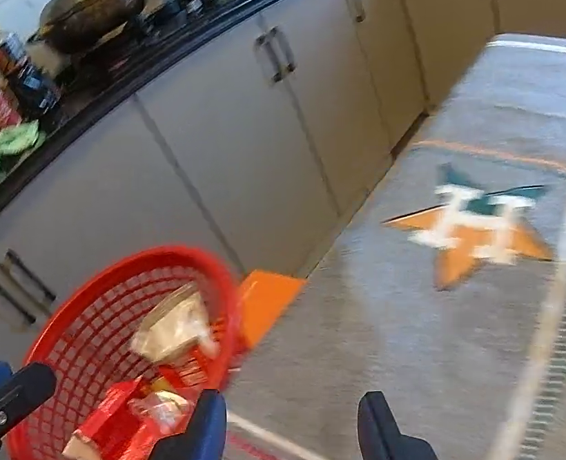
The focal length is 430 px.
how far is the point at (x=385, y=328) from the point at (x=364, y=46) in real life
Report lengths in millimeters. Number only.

1288

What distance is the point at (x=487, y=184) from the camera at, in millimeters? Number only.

257

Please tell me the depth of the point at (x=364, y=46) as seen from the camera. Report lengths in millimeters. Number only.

1288

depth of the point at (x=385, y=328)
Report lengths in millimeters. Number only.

203

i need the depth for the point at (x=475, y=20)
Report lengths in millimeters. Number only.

1283

